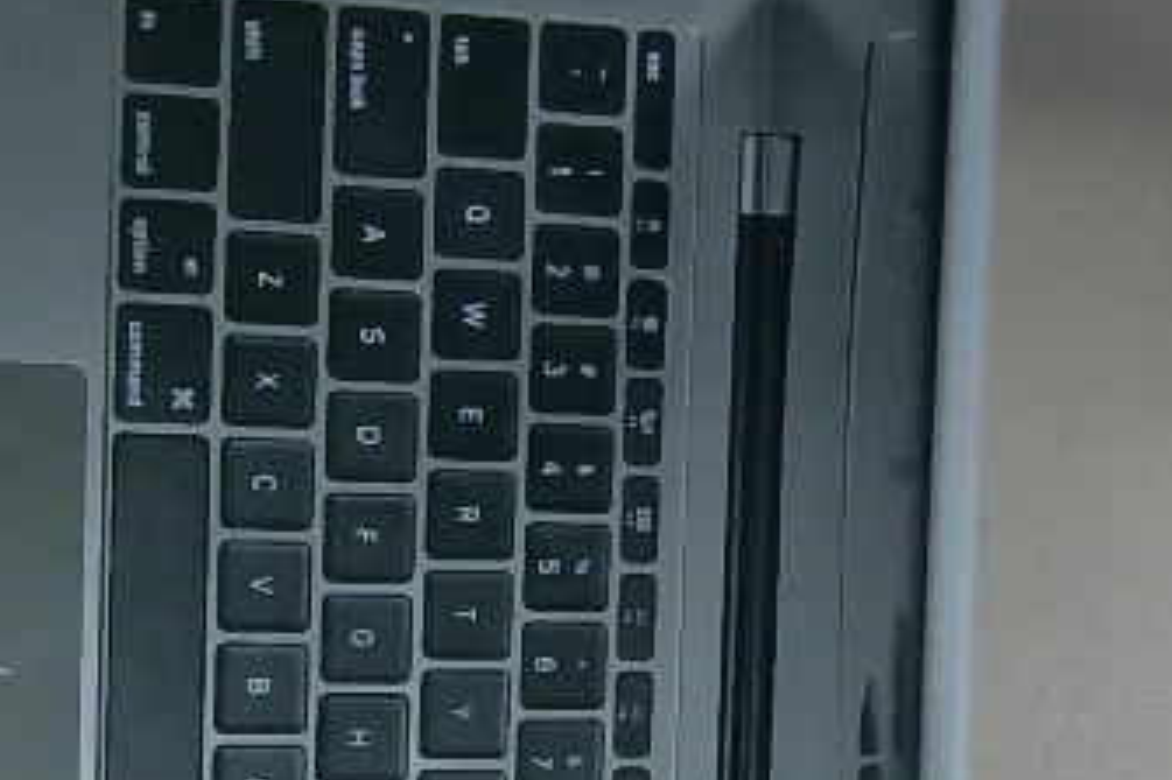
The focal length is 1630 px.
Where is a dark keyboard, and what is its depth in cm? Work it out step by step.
Location: (393, 463)
Edge pixels: (109, 658), (665, 670)
Size in pixels = √((665 − 109)² + (670 − 658)²) = 556 px
Actual size ≈ 10.5 cm
Distance from the camera = focal length × actual size / size in pixels = 1630 × 10.5 / 556 = 30.8 cm
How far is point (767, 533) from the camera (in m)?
0.328
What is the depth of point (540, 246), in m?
0.317
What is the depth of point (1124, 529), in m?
0.351
